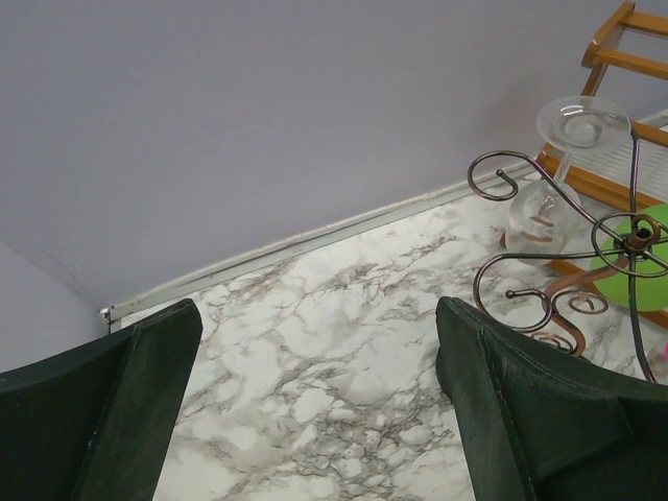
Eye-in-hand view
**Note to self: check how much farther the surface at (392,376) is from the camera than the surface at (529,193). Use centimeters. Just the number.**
15.4

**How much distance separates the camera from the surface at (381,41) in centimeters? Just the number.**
50.7

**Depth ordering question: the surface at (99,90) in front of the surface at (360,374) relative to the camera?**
yes

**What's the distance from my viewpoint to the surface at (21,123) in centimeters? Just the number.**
44.3

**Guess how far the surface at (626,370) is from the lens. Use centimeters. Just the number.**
54.1

